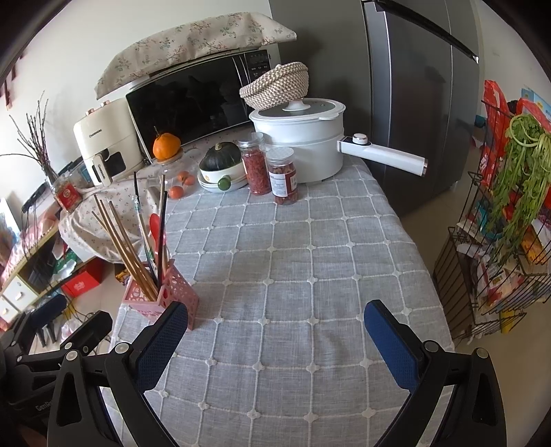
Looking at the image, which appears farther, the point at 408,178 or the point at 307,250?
the point at 408,178

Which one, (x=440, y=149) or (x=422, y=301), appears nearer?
(x=422, y=301)

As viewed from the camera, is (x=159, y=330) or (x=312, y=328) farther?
(x=312, y=328)

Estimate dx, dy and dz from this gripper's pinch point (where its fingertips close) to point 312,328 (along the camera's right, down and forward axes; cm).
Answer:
(4.8, 8.5, 14.9)

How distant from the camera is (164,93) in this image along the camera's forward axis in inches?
16.81

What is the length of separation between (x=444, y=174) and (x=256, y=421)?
1132 mm

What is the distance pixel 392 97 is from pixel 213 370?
0.677 meters

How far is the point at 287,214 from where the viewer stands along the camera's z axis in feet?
1.470

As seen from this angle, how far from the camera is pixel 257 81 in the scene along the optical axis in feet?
1.189

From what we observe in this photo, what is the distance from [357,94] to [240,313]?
0.636 metres

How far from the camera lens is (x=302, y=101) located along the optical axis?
46.4 centimetres

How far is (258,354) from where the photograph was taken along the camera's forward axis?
0.264 metres

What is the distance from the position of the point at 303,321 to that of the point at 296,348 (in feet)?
0.135

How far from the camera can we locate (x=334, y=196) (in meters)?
0.462

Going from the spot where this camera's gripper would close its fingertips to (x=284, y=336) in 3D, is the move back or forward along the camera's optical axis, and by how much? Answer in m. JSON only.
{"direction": "forward", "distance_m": 0.148}

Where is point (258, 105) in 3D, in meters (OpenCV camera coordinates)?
(-0.044, -0.316, 0.417)

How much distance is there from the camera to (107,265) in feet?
2.892

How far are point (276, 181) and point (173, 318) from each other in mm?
377

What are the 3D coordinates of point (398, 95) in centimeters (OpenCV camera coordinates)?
(31.6, -38.0, 38.5)

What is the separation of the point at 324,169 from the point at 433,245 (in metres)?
0.561

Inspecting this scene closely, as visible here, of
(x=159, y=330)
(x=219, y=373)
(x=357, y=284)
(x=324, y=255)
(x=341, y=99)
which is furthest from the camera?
(x=341, y=99)

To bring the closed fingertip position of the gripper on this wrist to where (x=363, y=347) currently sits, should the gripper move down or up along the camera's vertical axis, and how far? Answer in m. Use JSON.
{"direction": "down", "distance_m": 0.105}

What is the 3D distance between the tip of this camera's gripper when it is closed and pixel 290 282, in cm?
21.2

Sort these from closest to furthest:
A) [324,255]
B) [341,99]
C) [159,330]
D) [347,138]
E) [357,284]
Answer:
[159,330], [357,284], [324,255], [347,138], [341,99]

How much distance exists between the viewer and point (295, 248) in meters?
0.385

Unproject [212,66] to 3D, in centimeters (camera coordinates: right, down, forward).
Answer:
(-18.4, -50.3, 43.3)

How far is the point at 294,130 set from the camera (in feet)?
1.287
